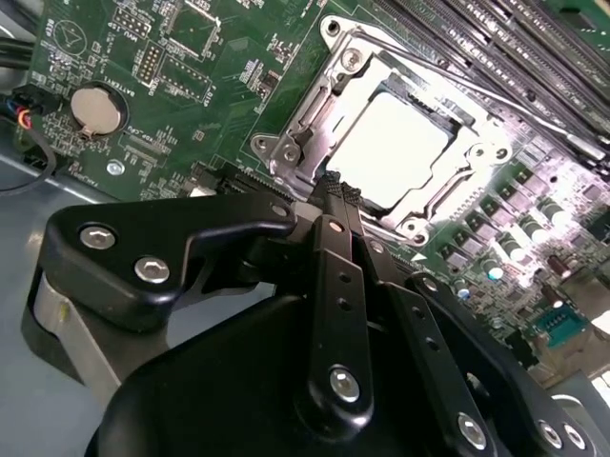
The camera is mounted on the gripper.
- The spot at pixel [489, 369] and the spot at pixel [458, 155]: which is further from the camera?
- The spot at pixel [458, 155] is more distant.
- what depth is the spot at pixel [144, 284] at
Give it in m.
- 0.068 meters, roughly.
- What's the z-distance of the spot at pixel [63, 345] from the camera, in m?
- Close to 0.075 meters.
